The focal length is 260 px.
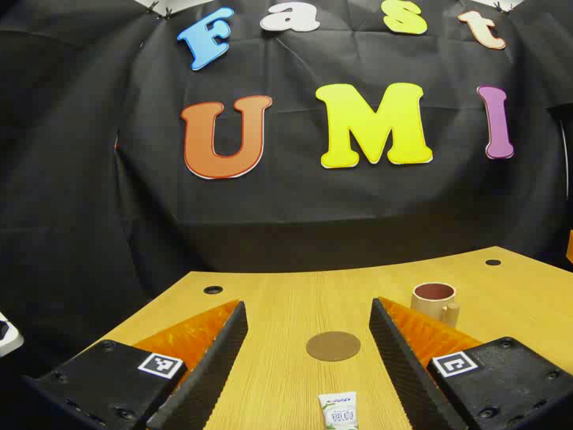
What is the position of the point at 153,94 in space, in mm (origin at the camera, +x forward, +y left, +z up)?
(657, 454, 434)

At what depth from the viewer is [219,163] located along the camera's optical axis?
2.305ft

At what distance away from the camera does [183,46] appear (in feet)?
2.27

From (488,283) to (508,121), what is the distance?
637mm

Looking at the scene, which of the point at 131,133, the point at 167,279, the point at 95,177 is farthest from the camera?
the point at 167,279

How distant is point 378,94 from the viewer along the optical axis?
643 mm

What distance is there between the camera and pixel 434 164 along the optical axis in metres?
0.64

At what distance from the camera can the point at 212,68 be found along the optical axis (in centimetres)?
69.4

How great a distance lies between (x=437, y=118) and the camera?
62.6cm

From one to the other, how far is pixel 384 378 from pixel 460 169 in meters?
0.68

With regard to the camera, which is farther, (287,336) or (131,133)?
(131,133)

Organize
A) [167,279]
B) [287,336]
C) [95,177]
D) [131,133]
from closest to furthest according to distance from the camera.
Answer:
1. [287,336]
2. [95,177]
3. [131,133]
4. [167,279]

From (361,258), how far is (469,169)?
18.41 inches

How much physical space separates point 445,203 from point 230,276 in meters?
0.68

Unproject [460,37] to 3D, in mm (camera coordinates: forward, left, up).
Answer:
(558, -660, 786)

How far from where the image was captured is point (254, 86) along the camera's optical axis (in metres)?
0.69

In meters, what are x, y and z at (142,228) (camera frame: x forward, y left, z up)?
(0.684, 0.446, -0.054)

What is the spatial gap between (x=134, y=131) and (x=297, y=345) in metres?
0.78

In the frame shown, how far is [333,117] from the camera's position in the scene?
668 millimetres

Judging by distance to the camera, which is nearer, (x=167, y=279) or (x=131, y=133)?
(x=131, y=133)

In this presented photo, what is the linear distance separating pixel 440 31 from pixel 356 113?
2.018 feet

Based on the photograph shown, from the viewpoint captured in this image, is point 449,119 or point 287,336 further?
point 449,119

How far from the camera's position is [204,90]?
2.298 ft
